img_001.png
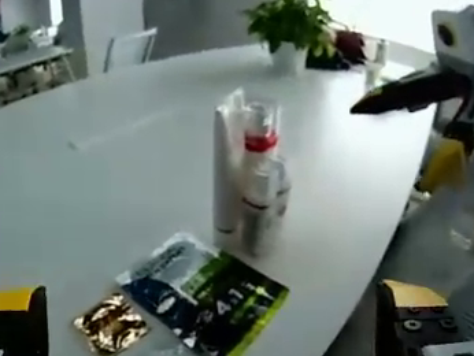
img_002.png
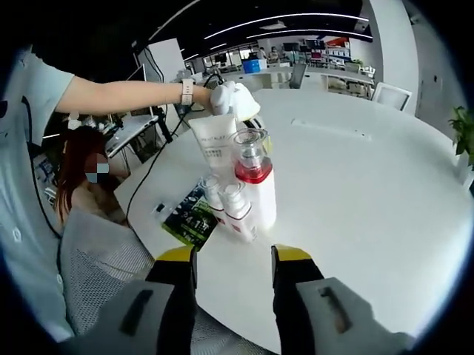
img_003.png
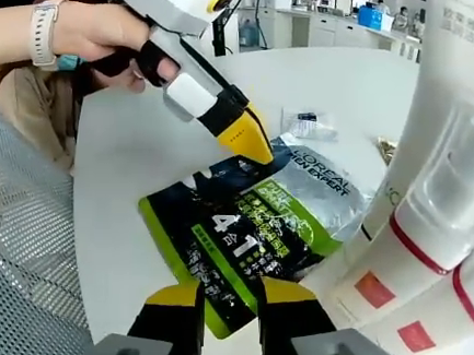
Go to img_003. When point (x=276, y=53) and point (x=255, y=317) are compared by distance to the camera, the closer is point (x=255, y=317).
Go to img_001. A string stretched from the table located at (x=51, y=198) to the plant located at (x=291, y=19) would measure 98 centimeters.
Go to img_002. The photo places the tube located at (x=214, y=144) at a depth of 18 centimeters.
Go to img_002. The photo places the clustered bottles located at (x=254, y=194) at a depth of 18 centimeters.
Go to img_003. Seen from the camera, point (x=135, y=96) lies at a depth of 32 centimeters.
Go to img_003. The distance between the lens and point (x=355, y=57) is 53 centimeters.
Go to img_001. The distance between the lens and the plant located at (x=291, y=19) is 96 centimeters.
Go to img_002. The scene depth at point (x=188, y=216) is 30 centimeters.
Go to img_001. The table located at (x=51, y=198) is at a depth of 40 centimeters.
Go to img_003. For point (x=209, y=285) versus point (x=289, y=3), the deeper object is point (x=289, y=3).
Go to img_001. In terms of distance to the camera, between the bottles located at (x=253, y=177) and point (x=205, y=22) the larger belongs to point (x=205, y=22).
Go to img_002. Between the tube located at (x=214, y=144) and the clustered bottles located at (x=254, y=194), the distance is 8 centimeters.
